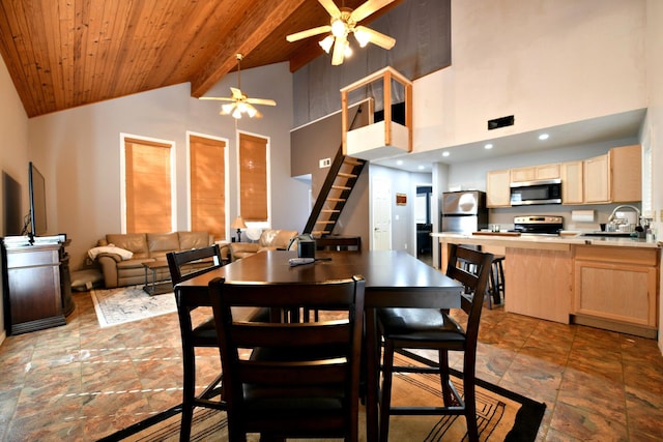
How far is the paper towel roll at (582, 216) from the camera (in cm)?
460.5
